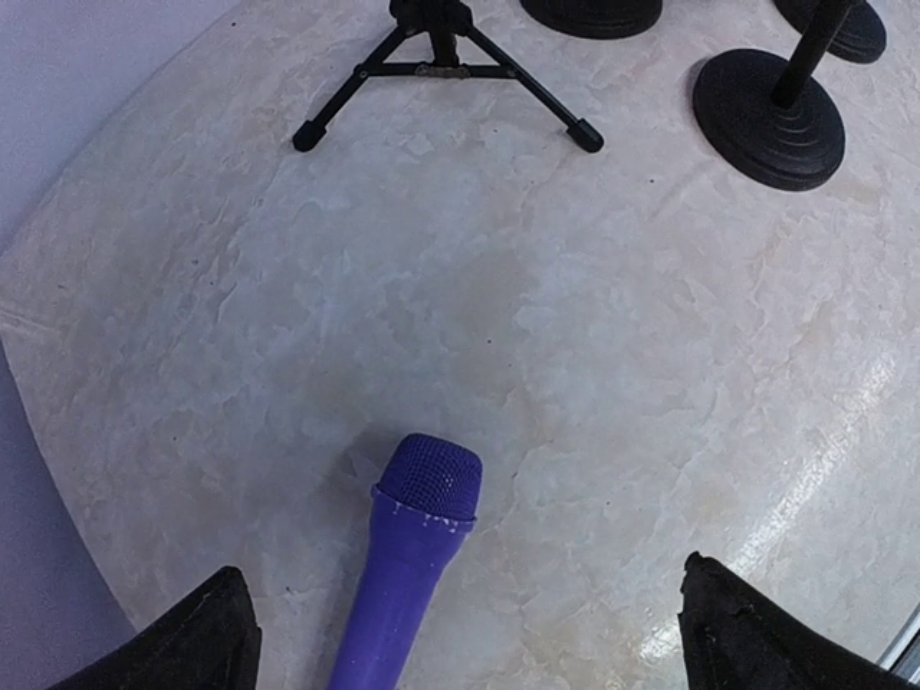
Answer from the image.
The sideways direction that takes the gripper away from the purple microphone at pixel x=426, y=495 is right.
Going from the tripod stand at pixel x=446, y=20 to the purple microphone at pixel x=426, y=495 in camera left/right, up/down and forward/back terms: 0.01 m to the left, 0.24 m down and 0.04 m back.
